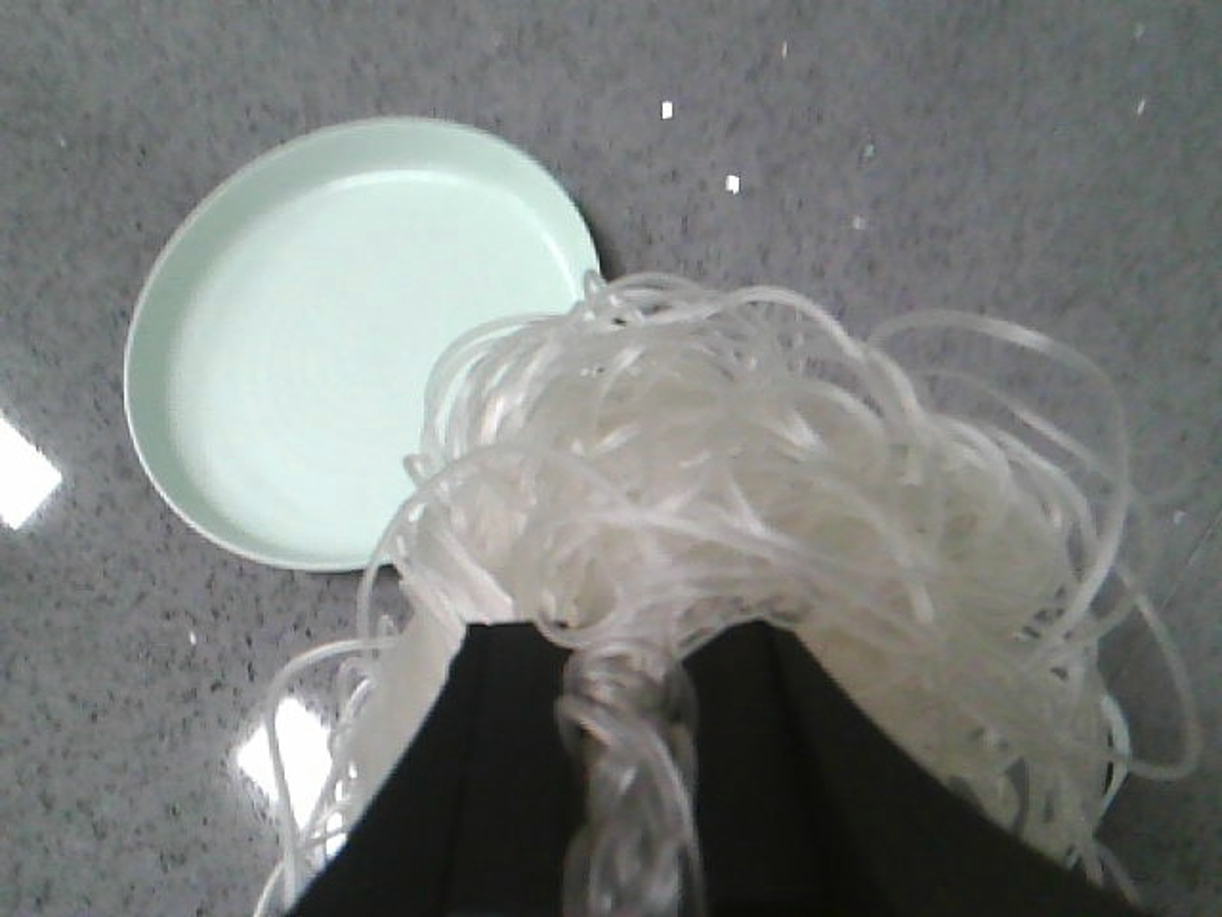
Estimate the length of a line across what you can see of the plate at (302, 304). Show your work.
Actual size ≈ 18.8 cm
Edges: (178, 512), (483, 133)
Apparent size = √((483 - 178)² + (512 - 133)²) = 486 px
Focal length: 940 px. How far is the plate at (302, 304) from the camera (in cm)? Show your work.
Distance = focal length × actual size / apparent size = 940 × 18.8 / 486 = 36.4 cm
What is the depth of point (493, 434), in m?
0.163
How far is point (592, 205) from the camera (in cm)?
39.2
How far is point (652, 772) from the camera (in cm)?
8.8
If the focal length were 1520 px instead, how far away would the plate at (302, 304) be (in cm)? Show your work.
Distance = focal length × actual size / apparent size = 1520 × 18.8 / 486 = 58.8 cm
